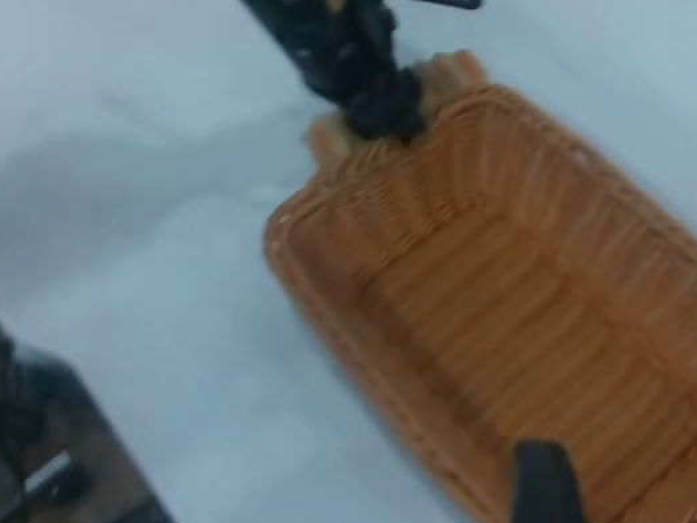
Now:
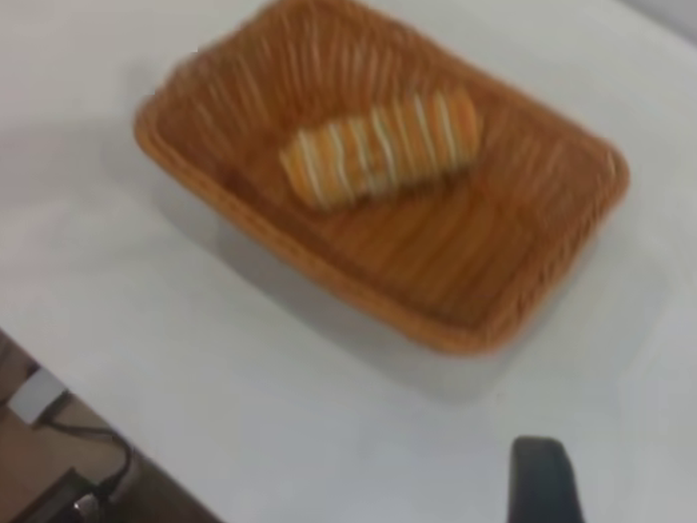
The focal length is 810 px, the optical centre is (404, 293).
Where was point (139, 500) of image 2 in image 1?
hidden
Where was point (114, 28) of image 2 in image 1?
[285, 86]
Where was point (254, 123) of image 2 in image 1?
[402, 227]
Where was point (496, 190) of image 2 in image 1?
[666, 355]
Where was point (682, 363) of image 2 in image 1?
out of view
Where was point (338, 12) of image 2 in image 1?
[517, 119]
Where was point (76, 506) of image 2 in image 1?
hidden
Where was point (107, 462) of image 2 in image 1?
hidden
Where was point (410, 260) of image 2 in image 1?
[545, 423]
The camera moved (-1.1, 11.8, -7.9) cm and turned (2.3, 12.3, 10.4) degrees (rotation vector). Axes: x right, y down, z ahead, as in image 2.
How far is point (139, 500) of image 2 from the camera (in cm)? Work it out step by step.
Match in image 1: hidden, so can't triangulate
Estimated depth ≈ 137.4 cm
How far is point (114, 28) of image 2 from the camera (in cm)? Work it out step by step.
Match in image 1: (285, 86)
Lens distortion: small
Corrected for the turn = (285, 86) rotated by (-2.3, -12.3, -10.4) degrees = (66, 151)
Disparity in y = 151 − 28 = 123 px
Pixels from centre = 151 − 293 = -142 px
Depth = (focal length × move down − pixels from centre × move ahead) ÷ disparity = (810 × 11.8 − (-142) × (-7.9)) ÷ 123 = (9558 − 1121.8) ÷ 123 = 8436.2 ÷ 123 = 68.6 cm
